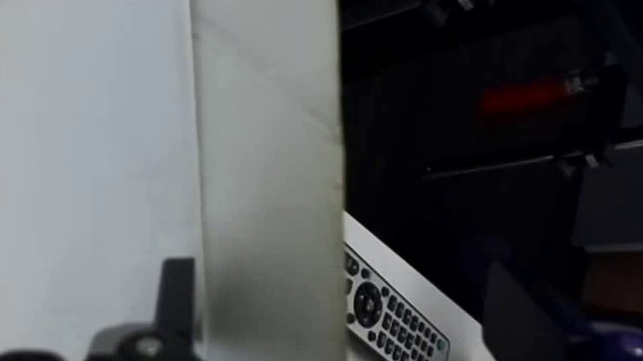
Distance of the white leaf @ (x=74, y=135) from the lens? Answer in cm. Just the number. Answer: 21
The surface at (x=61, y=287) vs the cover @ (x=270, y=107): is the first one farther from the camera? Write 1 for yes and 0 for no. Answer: 1
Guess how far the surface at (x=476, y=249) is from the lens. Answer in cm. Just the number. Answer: 216
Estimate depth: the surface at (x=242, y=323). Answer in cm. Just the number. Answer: 17
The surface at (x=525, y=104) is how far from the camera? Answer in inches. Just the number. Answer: 28
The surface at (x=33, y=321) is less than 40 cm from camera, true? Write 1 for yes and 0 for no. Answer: 1
